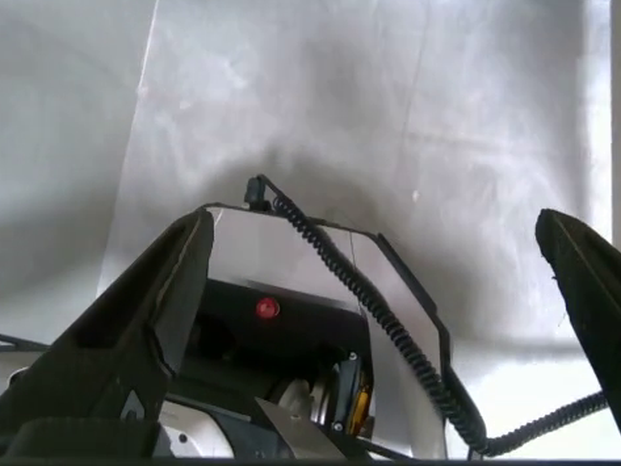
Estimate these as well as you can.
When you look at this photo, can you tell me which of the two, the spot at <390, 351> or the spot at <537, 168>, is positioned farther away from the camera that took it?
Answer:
Farther: the spot at <537, 168>
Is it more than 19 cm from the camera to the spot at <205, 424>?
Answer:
Yes
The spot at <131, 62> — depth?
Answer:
Close to 90.7 cm.
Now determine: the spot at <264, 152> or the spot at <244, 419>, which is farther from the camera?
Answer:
That would be the spot at <264, 152>.
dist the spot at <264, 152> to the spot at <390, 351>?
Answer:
Estimated: 48.3 cm.
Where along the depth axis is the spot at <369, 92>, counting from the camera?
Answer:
Approximately 78.4 cm.
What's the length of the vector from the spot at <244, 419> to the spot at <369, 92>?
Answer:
About 59.5 cm.
